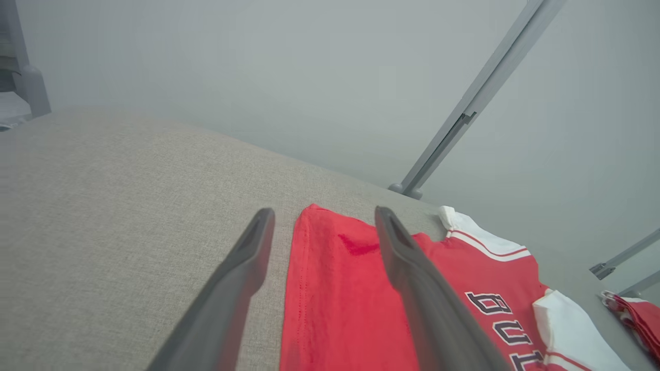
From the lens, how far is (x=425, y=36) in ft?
1.685

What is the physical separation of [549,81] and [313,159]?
1.940ft

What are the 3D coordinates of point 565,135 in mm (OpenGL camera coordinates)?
(626, 116, -648)

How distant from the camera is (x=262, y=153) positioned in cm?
39.4

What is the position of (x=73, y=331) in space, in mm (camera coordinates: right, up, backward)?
(-159, -95, -150)

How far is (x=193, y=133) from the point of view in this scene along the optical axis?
1.223ft

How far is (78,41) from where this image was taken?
493mm

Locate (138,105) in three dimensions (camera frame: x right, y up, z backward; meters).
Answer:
(-0.440, 0.172, -0.582)

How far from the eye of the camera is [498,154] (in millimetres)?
691

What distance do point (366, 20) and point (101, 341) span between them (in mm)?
577

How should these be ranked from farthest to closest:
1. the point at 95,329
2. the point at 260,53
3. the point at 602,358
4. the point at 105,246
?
the point at 260,53, the point at 602,358, the point at 105,246, the point at 95,329

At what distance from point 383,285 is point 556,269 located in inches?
17.48

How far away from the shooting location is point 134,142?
1.001 ft

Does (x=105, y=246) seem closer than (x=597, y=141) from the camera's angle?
Yes

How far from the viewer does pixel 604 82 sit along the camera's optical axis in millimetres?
563

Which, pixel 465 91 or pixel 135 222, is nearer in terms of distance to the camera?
pixel 135 222

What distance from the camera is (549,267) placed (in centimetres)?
46.4

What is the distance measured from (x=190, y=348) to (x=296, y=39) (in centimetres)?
55.8

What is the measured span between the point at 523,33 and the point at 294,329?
68.8 cm

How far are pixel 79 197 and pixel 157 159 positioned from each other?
0.281ft

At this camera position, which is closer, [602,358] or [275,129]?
[602,358]

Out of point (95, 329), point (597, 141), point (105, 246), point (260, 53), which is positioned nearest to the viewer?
point (95, 329)

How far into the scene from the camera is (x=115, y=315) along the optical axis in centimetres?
16.5
